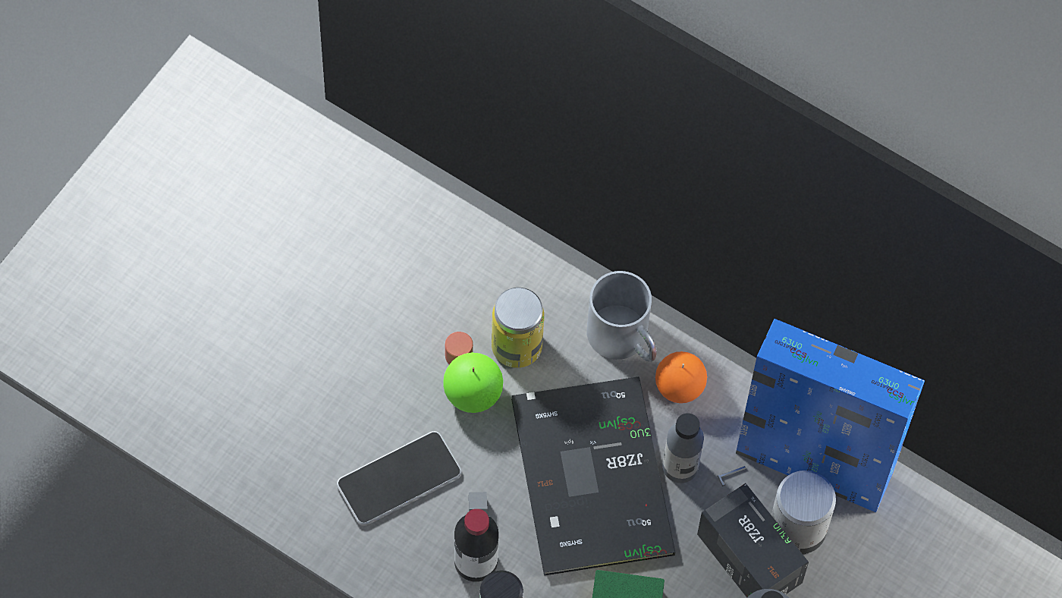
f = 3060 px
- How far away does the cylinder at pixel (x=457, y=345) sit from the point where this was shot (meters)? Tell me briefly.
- 3.97 m.
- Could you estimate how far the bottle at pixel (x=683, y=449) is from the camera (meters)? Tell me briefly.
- 3.85 m or so.
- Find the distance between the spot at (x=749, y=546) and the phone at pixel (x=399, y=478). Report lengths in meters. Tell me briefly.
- About 0.46 m apart.
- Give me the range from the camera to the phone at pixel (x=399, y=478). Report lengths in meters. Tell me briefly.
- 3.92 m from the camera.
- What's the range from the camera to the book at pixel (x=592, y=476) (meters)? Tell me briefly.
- Roughly 3.93 m.
